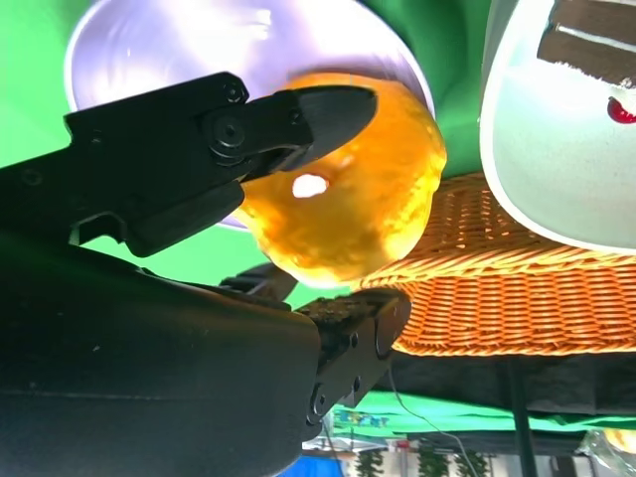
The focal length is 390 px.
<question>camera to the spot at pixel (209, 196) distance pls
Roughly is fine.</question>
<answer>8 centimetres</answer>
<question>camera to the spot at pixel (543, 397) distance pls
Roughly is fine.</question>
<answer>74 centimetres</answer>
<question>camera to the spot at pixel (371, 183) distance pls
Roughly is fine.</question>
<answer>16 centimetres</answer>
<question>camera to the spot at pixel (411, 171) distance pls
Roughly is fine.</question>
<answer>16 centimetres</answer>
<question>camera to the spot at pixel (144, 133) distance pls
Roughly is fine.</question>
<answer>7 centimetres</answer>
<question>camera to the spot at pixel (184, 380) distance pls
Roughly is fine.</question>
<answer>6 centimetres</answer>
